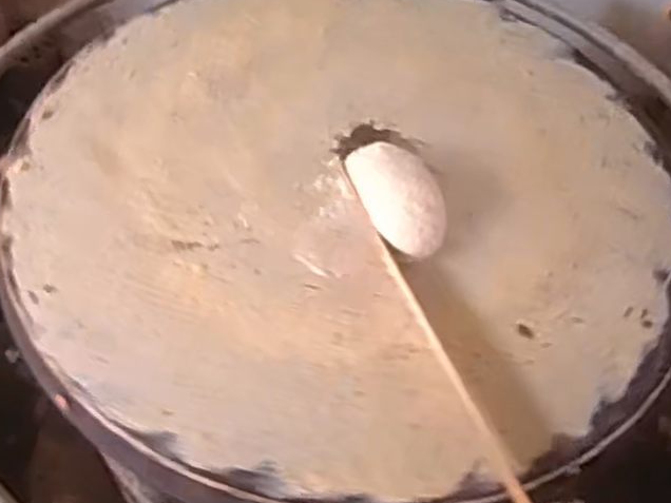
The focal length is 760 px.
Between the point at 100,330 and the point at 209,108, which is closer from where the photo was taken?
the point at 100,330

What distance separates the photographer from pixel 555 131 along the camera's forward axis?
79.1cm

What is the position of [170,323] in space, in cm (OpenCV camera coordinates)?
(-13.5, 5.9, 61.9)

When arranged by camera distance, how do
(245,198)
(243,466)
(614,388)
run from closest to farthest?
(243,466) → (614,388) → (245,198)

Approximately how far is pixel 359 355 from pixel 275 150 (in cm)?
23.3

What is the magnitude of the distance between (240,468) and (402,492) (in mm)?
120

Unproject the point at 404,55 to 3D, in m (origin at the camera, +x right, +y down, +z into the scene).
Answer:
(0.076, -0.214, 0.843)

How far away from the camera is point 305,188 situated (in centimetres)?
71.6

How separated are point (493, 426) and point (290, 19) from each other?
0.50 meters

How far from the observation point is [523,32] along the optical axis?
89.1cm

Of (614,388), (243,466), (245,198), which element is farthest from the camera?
(245,198)

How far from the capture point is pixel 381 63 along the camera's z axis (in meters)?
0.83

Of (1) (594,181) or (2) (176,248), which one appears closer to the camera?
(2) (176,248)

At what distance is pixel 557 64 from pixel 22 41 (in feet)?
1.90

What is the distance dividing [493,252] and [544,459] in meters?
0.19

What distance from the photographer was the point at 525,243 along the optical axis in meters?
0.69

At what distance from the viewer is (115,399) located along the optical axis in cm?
58.5

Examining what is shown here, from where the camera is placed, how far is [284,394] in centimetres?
59.5

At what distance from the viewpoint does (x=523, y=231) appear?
69.9 centimetres

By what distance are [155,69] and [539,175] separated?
408mm

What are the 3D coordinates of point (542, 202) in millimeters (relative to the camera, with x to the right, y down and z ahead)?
(195, -45, 722)

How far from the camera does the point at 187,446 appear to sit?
55.8 centimetres
